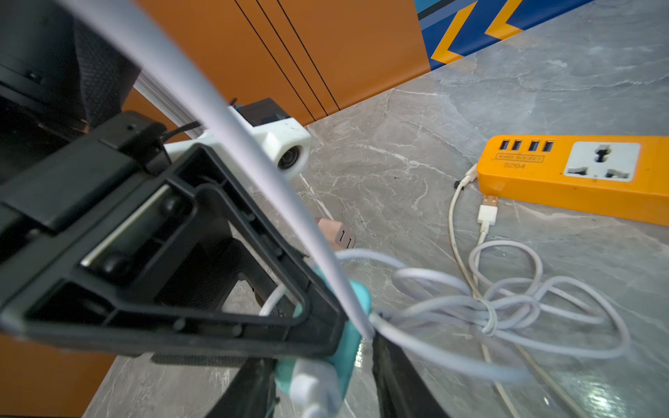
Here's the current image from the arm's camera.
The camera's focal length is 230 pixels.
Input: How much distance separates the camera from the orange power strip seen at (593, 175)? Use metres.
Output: It's 0.174 m away.
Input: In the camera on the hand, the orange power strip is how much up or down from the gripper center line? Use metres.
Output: 0.028 m up relative to the gripper axis.
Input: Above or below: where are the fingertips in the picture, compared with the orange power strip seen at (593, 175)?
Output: The fingertips appear below the orange power strip seen at (593, 175) in the picture.
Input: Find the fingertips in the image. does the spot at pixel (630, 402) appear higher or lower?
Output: The spot at pixel (630, 402) is lower in the image.
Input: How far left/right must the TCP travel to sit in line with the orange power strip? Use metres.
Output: Roughly 0.196 m right.
